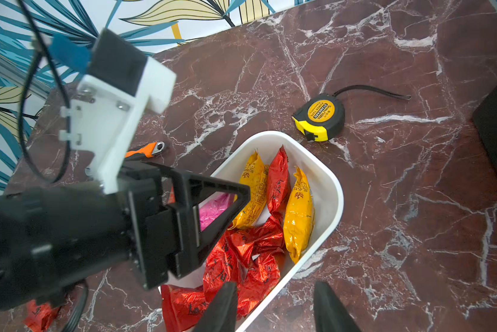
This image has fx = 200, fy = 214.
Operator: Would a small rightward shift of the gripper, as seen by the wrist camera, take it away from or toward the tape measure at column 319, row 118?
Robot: toward
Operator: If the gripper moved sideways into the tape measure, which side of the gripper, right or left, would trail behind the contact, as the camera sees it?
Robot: left
